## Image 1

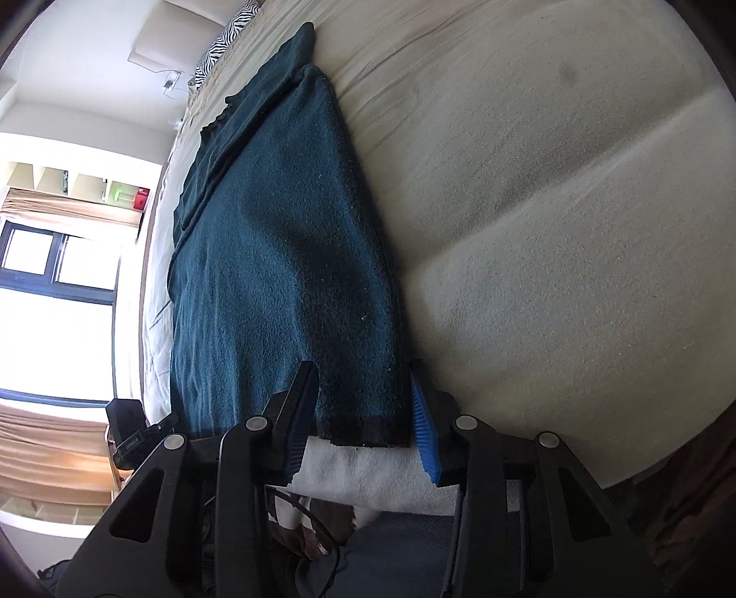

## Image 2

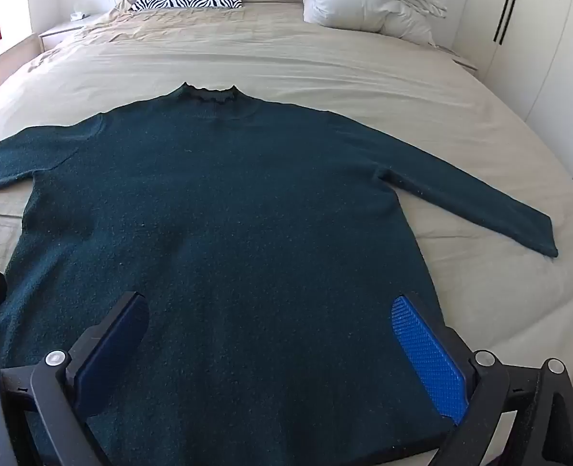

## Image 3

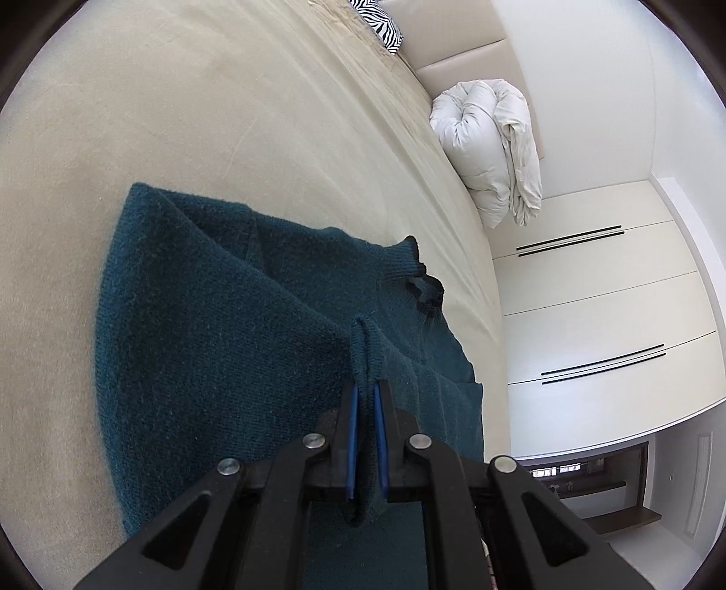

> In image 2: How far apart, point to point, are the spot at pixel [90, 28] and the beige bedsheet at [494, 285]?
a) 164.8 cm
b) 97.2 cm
a
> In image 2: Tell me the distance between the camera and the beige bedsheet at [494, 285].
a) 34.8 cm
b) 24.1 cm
a
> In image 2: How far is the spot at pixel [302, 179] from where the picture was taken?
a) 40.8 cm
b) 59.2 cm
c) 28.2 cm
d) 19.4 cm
a
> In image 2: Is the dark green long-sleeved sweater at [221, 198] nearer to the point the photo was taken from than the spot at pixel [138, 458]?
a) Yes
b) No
b
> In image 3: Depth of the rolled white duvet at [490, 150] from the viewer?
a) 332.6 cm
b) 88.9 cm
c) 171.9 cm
b
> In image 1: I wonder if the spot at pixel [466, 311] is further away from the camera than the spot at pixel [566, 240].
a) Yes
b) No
a
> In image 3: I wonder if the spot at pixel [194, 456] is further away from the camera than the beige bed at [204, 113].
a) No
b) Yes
a
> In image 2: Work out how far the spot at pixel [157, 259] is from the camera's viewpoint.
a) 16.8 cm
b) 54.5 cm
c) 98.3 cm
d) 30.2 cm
d
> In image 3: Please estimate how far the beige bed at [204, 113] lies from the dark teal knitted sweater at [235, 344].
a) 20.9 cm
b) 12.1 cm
b
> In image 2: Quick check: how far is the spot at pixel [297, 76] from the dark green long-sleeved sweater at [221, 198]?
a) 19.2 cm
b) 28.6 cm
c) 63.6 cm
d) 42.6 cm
d
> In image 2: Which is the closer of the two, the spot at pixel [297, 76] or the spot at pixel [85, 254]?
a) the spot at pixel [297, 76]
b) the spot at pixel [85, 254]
b
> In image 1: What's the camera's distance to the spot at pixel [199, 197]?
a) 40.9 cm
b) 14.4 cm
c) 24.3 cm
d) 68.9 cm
a
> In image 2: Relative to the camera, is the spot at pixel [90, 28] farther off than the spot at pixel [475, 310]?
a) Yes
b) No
a
